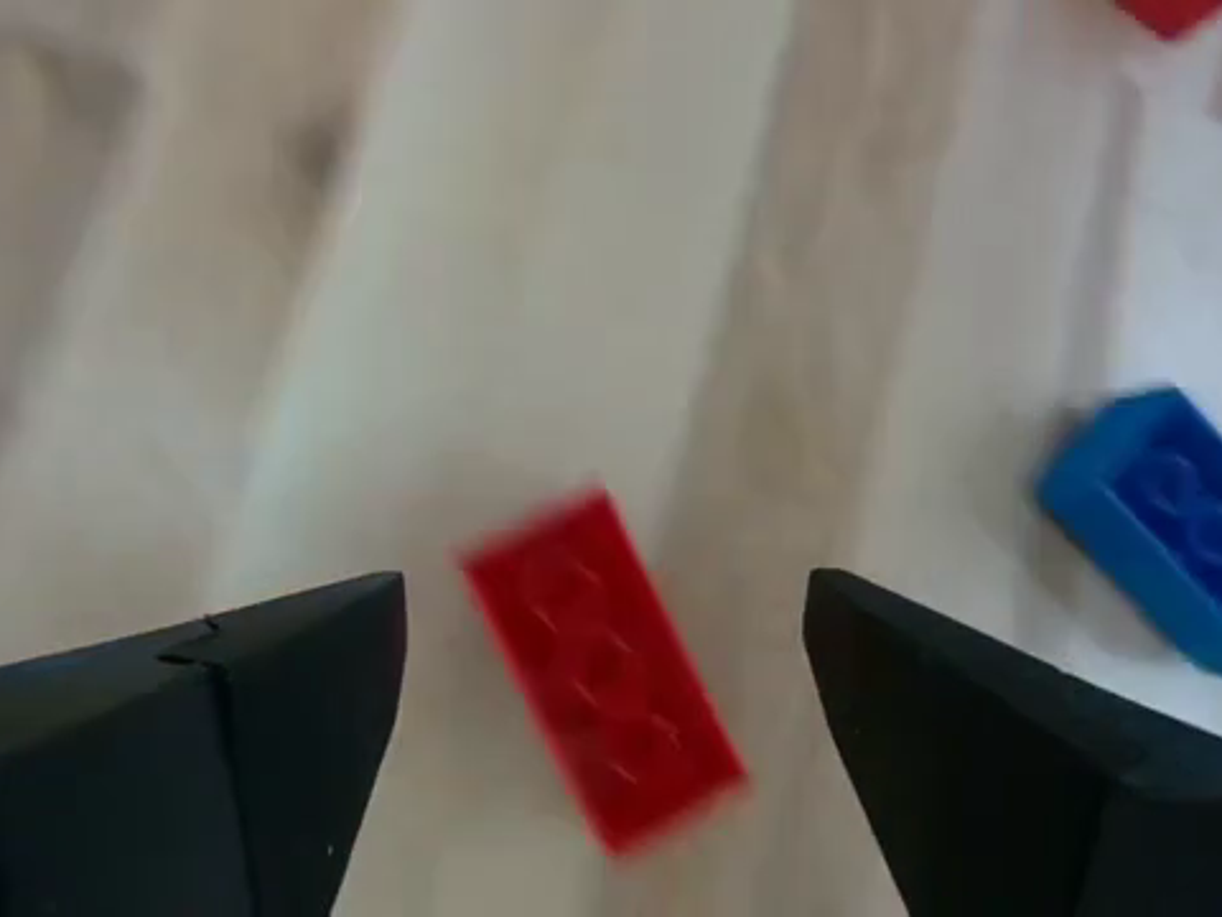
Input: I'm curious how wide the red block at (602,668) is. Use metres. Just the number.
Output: 0.03
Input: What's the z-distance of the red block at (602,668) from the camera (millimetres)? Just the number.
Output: 155
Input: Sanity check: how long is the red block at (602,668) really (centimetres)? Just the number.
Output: 6
